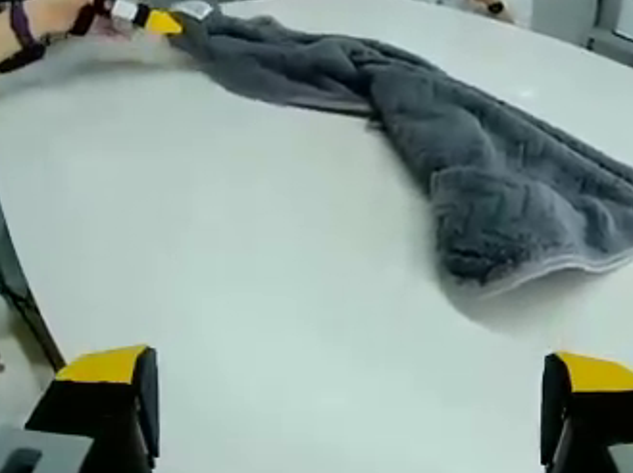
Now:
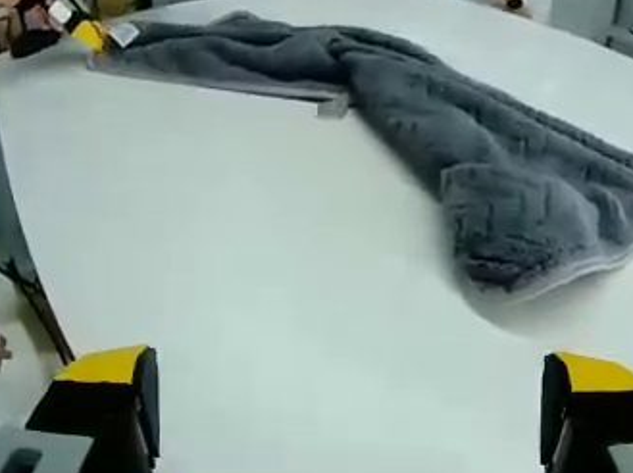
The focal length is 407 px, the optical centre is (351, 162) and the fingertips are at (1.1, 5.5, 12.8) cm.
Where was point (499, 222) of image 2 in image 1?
[476, 219]
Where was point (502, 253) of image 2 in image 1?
[476, 248]
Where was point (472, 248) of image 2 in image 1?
[450, 244]
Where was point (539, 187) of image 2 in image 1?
[518, 188]
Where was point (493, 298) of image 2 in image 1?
[469, 292]
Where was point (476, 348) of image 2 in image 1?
[469, 349]
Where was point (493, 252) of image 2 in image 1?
[468, 247]
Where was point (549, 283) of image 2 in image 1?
[521, 277]
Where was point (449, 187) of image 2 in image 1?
[437, 189]
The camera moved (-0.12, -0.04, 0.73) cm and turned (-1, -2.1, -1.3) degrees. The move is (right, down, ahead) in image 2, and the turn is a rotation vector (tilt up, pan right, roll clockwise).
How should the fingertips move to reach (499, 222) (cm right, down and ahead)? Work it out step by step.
In image 1: (476, 219)
Lens distortion: small
Corrected for the turn = (476, 219) rotated by (1, 2.1, 1.3) degrees = (491, 215)
Parallax in x = 491 - 499 = -8 px, too small to triangulate
Depth: about 21.8 cm
Right of the camera: about 8.3 cm
Down from the camera: about 3.4 cm
Offset = (right, down, depth) - fingertips = (8.3, 3.4, 21.8) - (1.1, 5.5, 12.8) = (7.2, -2.1, 9.0) cm
Is that point where the fingertips would close? no
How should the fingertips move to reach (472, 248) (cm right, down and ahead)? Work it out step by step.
In image 1: (450, 244)
Lens distortion: small
Corrected for the turn = (450, 244) rotated by (1, 2.1, 1.3) degrees = (464, 240)
Parallax in x = 464 - 472 = -8 px, too small to triangulate
Depth: about 21.6 cm
Right of the camera: about 6.7 cm
Down from the camera: about 4.8 cm
Offset = (right, down, depth) - fingertips = (6.7, 4.8, 21.6) - (1.1, 5.5, 12.8) = (5.6, -0.7, 8.8) cm
Is that point where the fingertips would close? no
